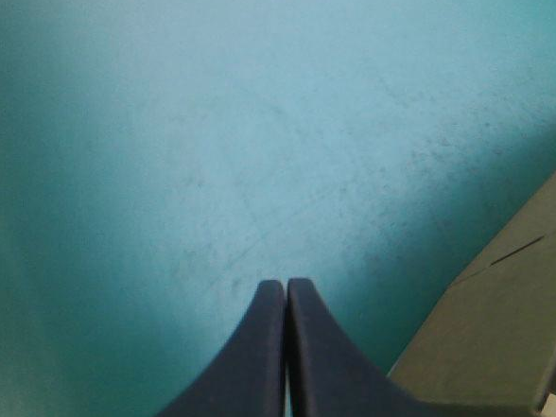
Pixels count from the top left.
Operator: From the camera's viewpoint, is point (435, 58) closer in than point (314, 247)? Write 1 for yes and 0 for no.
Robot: 0
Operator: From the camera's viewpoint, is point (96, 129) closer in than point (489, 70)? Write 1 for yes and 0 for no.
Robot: 1
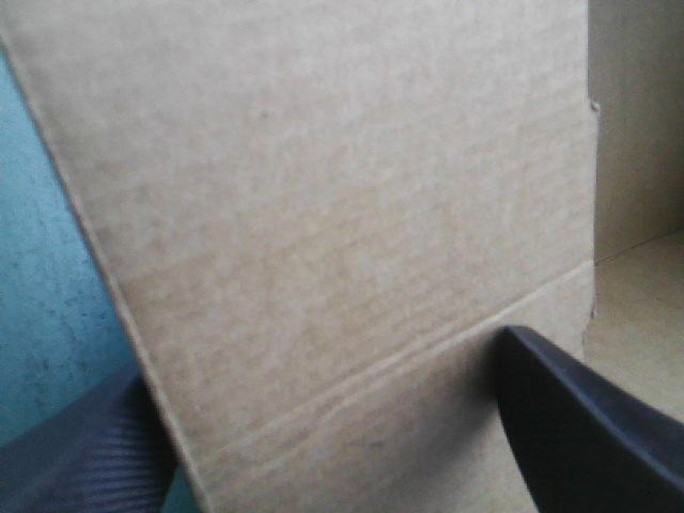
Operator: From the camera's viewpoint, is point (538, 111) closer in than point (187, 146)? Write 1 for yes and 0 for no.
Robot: 0
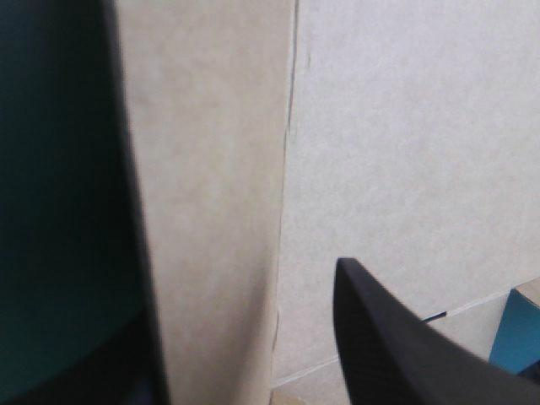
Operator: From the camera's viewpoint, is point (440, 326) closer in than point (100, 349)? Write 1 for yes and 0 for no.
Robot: 0
